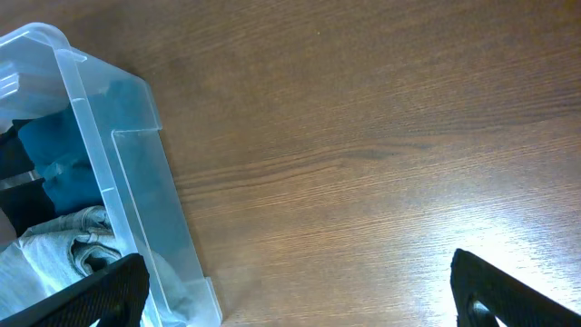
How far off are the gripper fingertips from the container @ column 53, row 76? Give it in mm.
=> 356 millimetres
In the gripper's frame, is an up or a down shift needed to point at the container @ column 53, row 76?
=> up
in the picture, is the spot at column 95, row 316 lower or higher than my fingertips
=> lower
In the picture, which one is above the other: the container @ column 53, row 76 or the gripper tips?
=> the container @ column 53, row 76
